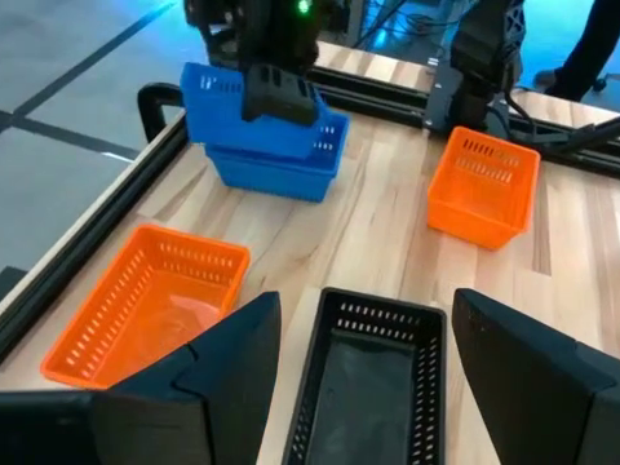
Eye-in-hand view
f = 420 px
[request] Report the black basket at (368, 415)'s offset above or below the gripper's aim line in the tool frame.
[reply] 21.3 centimeters down
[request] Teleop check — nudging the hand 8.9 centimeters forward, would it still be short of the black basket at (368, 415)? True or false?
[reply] true
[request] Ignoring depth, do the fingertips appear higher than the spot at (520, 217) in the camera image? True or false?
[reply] false
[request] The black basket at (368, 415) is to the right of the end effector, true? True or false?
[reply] true
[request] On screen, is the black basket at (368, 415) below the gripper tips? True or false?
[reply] true
